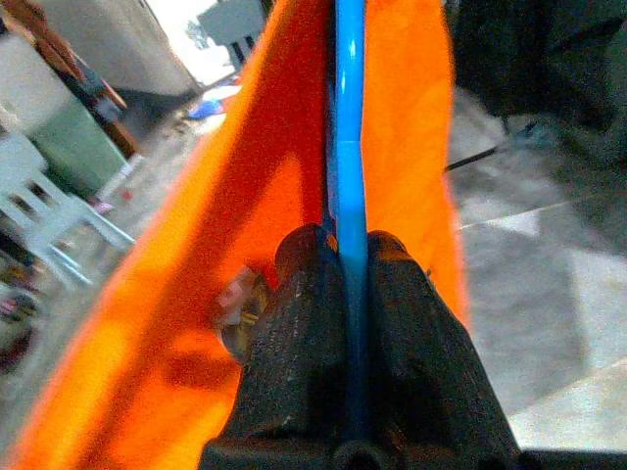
### Estimate how far point [314, 276] lies from point [356, 142] in the physical scene. Reply in plain English.
Between point [356, 142] and point [314, 276], the distance is 3.7 centimeters.

### Guess how far point [411, 288] is from the lens. Reply in plain English.
The estimated depth of point [411, 288] from the camera is 7.2 centimeters.

### Farther one, point [543, 308] or point [356, 142]? Reply in plain English.
Of the two, point [543, 308] and point [356, 142], the farther is point [543, 308].

### need distance point [543, 308] to point [411, 288]
Reply in plain English.
The estimated distance from point [411, 288] to point [543, 308] is 95.4 centimeters.

### Tell me the distance between the camera and point [528, 309]. Reply in plain English.
Point [528, 309] appears at a camera distance of 88.6 centimeters.

### Between point [537, 365] and point [314, 276], what's closest to the camera? Reply in plain English.
Of point [537, 365] and point [314, 276], nearest the camera position is point [314, 276].

